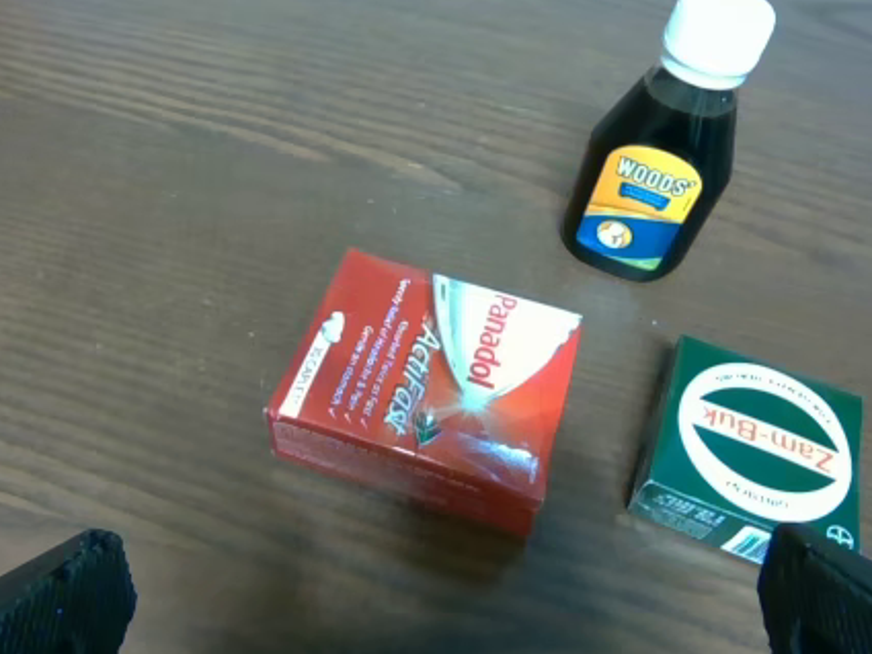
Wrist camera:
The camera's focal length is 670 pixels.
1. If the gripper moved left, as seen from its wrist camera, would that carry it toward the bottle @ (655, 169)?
no
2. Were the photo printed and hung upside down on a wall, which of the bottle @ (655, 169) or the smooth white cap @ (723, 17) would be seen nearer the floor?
the smooth white cap
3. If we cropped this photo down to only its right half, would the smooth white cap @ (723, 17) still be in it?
yes
